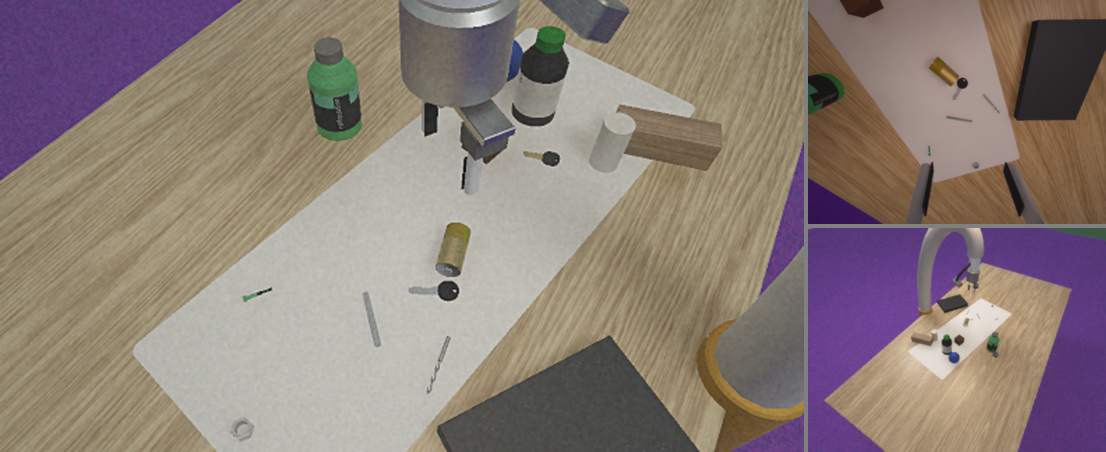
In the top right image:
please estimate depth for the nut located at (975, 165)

374mm.

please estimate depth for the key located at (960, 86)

272mm.

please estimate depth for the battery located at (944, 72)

238mm.

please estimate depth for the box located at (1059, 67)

240mm.

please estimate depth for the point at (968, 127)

319mm.

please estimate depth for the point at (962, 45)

243mm.

